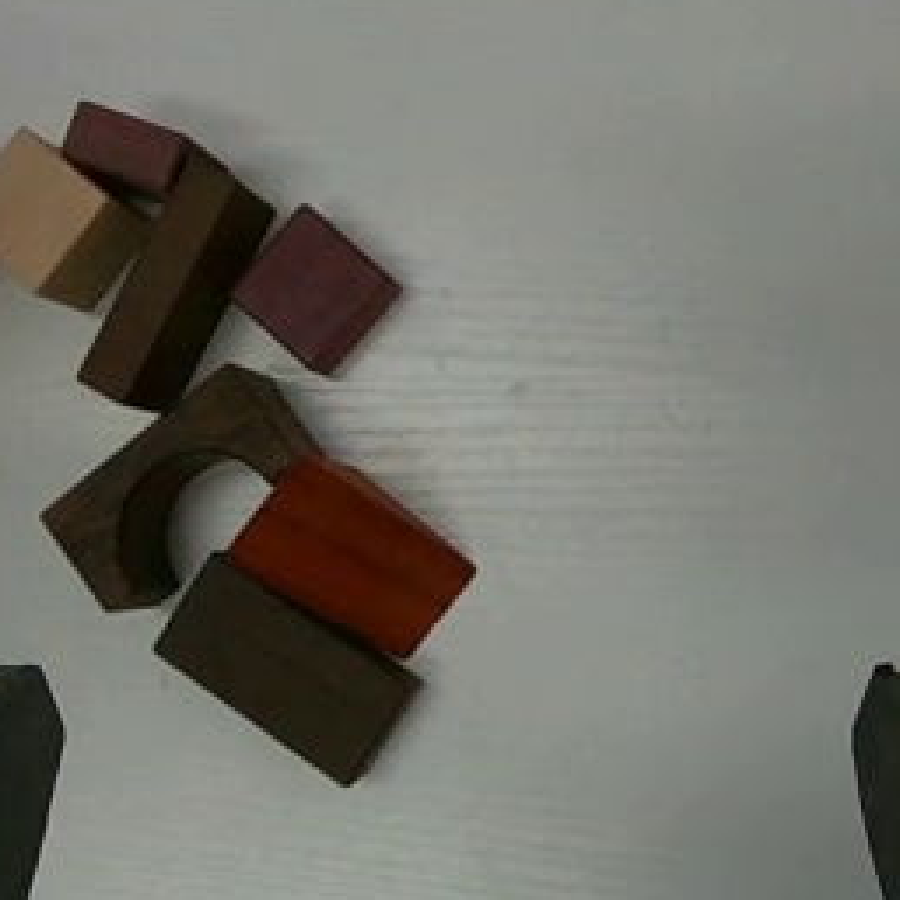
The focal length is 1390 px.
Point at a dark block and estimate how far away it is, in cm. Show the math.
Position in the image: (285, 670)
Edge pixels: (182, 599), (386, 735)
Span in the image = √((386 - 182)² + (735 - 599)²) = 245 px
Physical span ≈ 5.9 cm
Distance from the camera = focal length × physical span / span in the image = 1390 × 5.9 / 245 = 33.5 cm
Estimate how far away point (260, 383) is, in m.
0.326
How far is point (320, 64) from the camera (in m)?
0.344
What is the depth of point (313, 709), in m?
0.326
